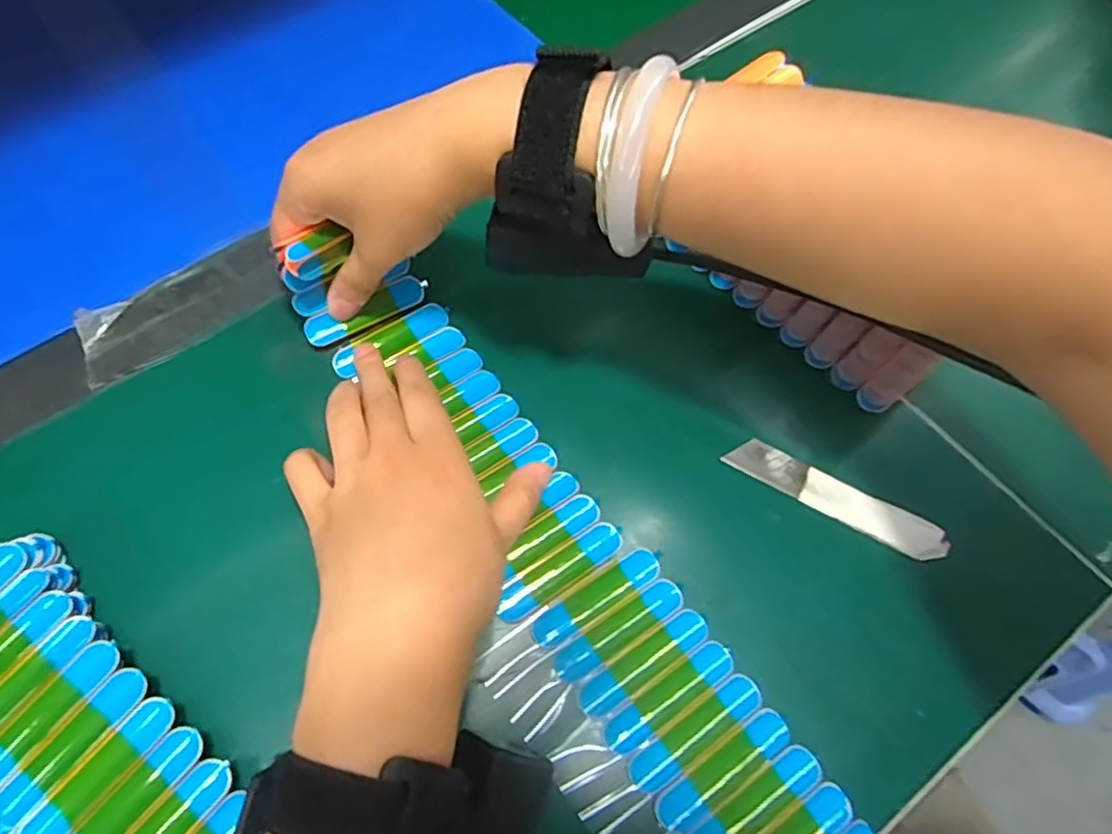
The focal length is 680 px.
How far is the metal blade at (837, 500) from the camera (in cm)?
30.7
